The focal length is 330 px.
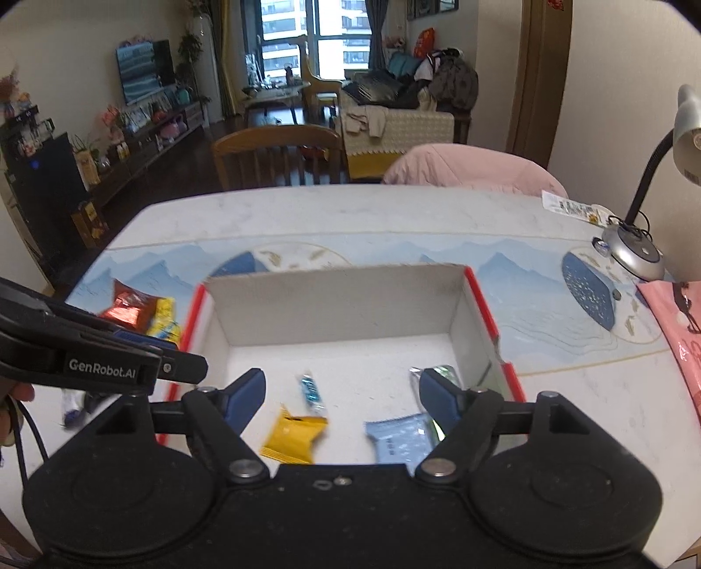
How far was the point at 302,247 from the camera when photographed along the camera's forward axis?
1.715ft

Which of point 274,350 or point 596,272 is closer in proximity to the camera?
point 274,350

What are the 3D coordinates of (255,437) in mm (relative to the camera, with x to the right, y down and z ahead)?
(-90, 140, 300)

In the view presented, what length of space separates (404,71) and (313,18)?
2.04 meters

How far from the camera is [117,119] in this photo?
7.412 ft

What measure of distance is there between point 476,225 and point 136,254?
65.1 centimetres

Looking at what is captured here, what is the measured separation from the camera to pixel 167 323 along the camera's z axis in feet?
1.32

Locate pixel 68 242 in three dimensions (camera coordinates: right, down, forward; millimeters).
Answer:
(-1978, -399, 1693)

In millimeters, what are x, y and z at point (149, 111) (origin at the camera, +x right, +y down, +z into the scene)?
(-2246, -2150, 2815)

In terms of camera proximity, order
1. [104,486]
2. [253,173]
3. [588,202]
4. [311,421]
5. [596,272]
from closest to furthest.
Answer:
1. [104,486]
2. [311,421]
3. [596,272]
4. [588,202]
5. [253,173]

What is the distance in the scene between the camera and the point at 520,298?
42.5 cm

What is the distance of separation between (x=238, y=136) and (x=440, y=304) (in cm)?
92.8

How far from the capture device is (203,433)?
0.220 feet

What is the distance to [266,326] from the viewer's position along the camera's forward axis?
1.180ft

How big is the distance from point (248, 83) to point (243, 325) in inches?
190.77

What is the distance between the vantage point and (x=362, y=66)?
12.524 ft

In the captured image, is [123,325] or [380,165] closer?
[123,325]

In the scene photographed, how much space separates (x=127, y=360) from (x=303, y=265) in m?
0.39

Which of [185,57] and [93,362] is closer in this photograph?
[93,362]

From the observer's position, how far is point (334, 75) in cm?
393.2

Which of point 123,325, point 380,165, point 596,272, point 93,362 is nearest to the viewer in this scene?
point 93,362

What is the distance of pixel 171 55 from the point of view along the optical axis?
289.9 cm

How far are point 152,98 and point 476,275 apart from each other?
4121 millimetres
